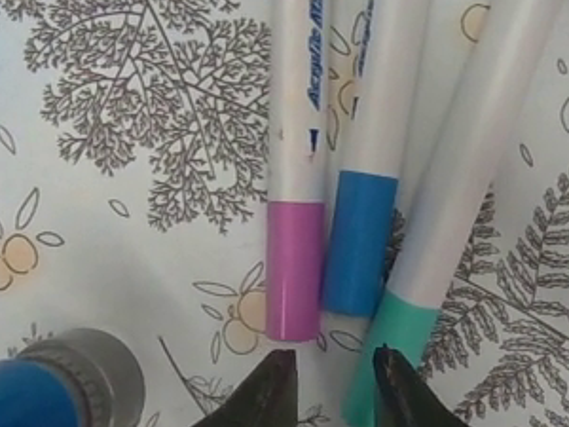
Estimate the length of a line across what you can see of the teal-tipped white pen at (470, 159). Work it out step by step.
Physical size ≈ 1.3 cm
Edge pixels: (436, 146), (495, 169)
Size in the image = sqrt((495 - 436)^2 + (169 - 146)^2) = 63 px
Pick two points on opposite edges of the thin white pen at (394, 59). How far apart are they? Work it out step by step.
Physical size ≈ 1.3 cm
Edge pixels: (359, 54), (418, 64)
Size in the image = sqrt((418 - 359)^2 + (64 - 54)^2) = 60 px
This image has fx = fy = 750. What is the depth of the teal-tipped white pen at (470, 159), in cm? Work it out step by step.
Depth = focal length * physical size / size in the image = 750 * 1.3 / 63 = 15.5 cm
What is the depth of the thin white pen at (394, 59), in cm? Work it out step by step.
Depth = focal length * physical size / size in the image = 750 * 1.3 / 60 = 16.2 cm
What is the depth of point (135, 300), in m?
0.177
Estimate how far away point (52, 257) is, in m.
0.179
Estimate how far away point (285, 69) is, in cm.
15.7
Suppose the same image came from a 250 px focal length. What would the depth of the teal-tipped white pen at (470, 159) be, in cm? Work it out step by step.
Depth = focal length * physical size / size in the image = 250 * 1.3 / 63 = 5.2 cm
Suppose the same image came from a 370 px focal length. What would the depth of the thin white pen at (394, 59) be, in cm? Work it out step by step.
Depth = focal length * physical size / size in the image = 370 * 1.3 / 60 = 8.0 cm
